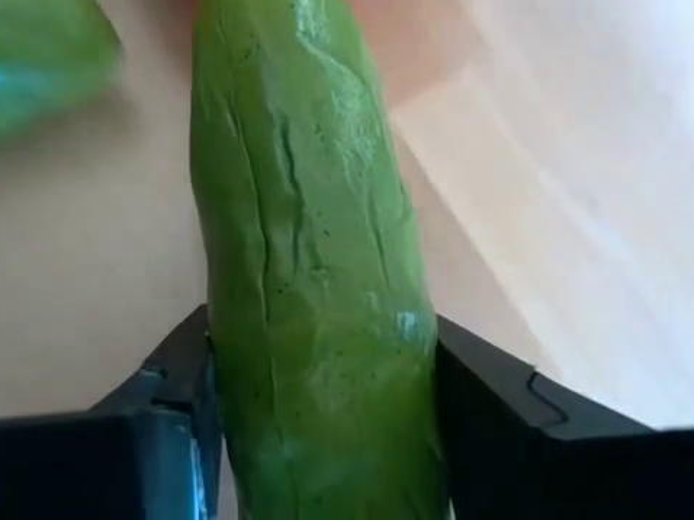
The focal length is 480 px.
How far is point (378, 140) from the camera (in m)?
0.084
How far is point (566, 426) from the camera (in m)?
0.062
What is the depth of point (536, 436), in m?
0.063
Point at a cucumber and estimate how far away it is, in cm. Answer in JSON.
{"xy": [321, 311], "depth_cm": 7.6}
